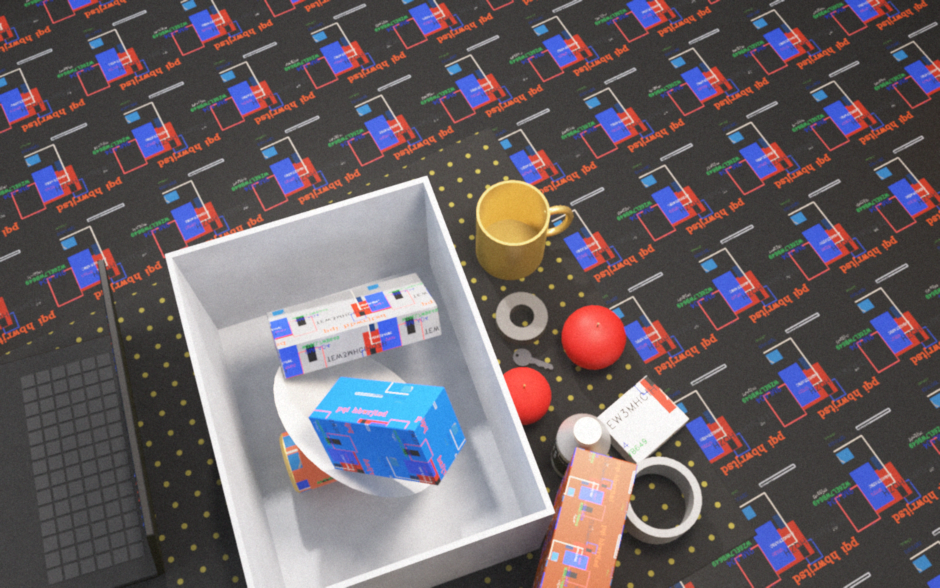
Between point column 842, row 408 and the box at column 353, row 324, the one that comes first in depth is the box at column 353, row 324.
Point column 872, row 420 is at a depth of 7.1 feet.
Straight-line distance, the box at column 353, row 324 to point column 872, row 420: 5.0 feet.
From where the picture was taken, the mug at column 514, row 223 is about 4.3 feet away.
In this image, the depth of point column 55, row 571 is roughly 3.7 feet.
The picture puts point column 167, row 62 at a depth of 8.3 feet.
